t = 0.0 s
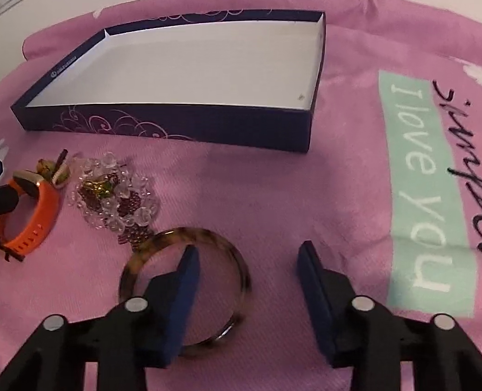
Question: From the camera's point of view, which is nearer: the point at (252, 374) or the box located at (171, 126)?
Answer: point at (252, 374)

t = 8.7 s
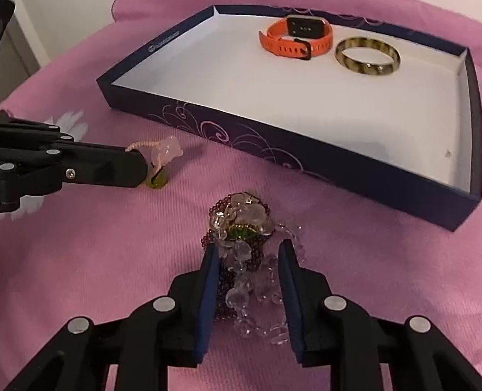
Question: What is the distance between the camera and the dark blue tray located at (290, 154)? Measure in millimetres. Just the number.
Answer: 152

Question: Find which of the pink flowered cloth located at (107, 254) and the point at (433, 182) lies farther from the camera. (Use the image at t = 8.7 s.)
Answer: pink flowered cloth located at (107, 254)

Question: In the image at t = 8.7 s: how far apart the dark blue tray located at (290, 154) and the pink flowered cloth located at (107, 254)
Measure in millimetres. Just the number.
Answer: 121

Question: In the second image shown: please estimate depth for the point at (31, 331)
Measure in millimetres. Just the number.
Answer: 125

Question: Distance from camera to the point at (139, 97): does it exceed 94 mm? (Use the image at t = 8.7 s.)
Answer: yes

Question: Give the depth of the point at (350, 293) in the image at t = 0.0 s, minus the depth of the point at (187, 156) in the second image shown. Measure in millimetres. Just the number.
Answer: -102

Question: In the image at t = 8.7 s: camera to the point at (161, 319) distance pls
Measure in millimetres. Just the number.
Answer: 73

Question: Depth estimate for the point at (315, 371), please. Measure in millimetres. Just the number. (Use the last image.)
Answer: 100

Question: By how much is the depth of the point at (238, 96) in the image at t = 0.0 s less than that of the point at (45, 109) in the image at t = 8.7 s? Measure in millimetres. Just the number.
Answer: 75

